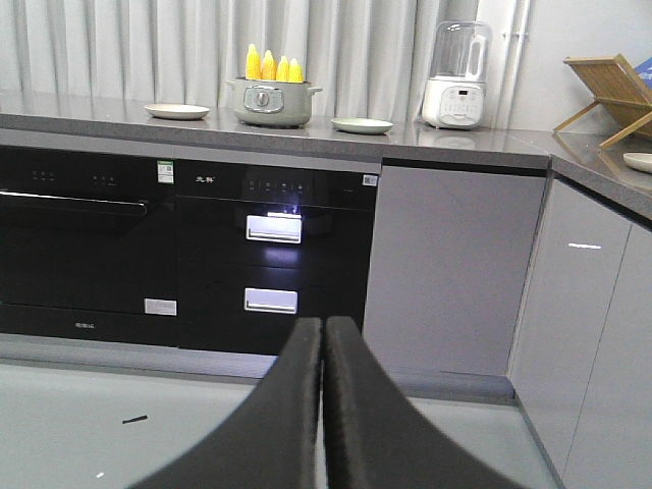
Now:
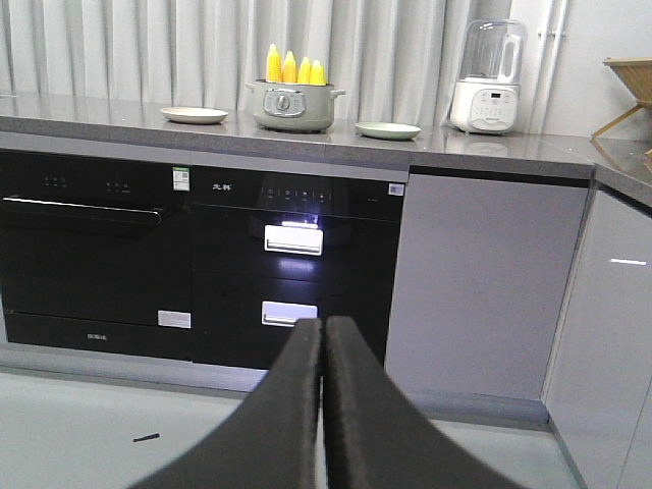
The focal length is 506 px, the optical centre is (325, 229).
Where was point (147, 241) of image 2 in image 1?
[133, 232]
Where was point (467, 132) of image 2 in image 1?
[437, 128]
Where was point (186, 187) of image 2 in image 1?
[171, 180]
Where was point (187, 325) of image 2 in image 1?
[173, 312]
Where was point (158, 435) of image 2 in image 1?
[146, 417]
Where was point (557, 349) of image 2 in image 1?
[521, 328]
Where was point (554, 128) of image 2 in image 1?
[519, 124]
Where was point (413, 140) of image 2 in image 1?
[385, 134]
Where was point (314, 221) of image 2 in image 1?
[293, 211]
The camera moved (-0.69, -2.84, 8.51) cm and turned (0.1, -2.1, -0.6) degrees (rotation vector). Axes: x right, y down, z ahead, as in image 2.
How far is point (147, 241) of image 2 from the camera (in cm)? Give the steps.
Same point in image 1: (133, 232)
Lens distortion: small
With the camera's turn undone = (133, 232) rotated by (-0.1, 2.1, 0.6) degrees = (154, 231)
Disparity in y = 231 - 241 = -10 px
Pixels from centre = 231 - 229 = 2 px
Depth = (focal length × move down - pixels from centre × move ahead) / disparity = (506 × (-2.84) - 2 × 8.51) / (-10) = (-1437.04 - 17.02) / (-10) = -1454.06 / (-10) = 145.4 cm
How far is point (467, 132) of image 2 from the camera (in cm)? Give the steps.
Same point in image 1: (437, 128)
Lens distortion: small
With the camera's turn undone = (437, 128) rotated by (-0.1, 2.1, 0.6) degrees = (458, 129)
Disparity in x = 458 - 467 = -9 px, too small to triangulate
Depth by eye ≈ 174.8 cm
